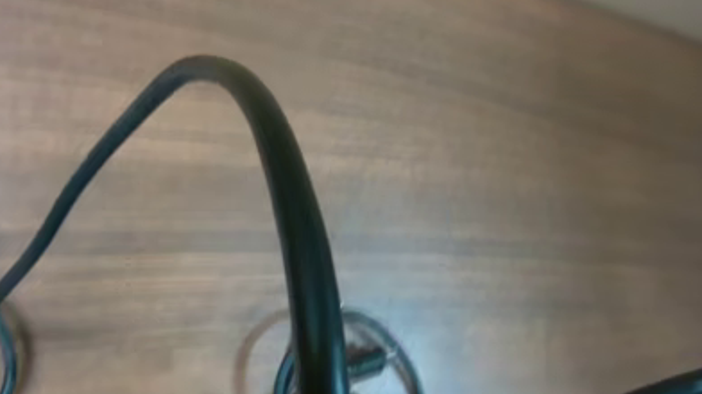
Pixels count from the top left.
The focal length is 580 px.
<question>Based on this photo, what's the distance between the spot at column 20, row 346 and the spot at column 4, row 393, in centimeters? Answer in a sentence.</question>
<answer>The spot at column 4, row 393 lies at a distance from the spot at column 20, row 346 of about 2.3 centimeters.</answer>
<question>how far apart the spot at column 192, row 149 and the spot at column 92, row 79
Measure in centimeters. Answer in a sentence.</question>
<answer>Going straight from the spot at column 192, row 149 to the spot at column 92, row 79 covers 6.6 centimeters.</answer>
<question>For my depth test, please say which of the spot at column 4, row 393 and the spot at column 158, row 267 is the farther object. Answer in a sentence.</question>
<answer>Of the spot at column 4, row 393 and the spot at column 158, row 267, the one with the larger depth is the spot at column 158, row 267.</answer>
<question>Measure the straight-line distance from the spot at column 260, row 221 to the spot at column 158, row 267. Measure in centimeters. Answer in a sentence.</question>
<answer>The distance of the spot at column 260, row 221 from the spot at column 158, row 267 is about 6.8 centimeters.</answer>
<question>How much distance separates the camera from the spot at column 20, row 346, in centimeters? Answer in a sentence.</question>
<answer>From the lens, the spot at column 20, row 346 is about 27.8 centimeters away.</answer>
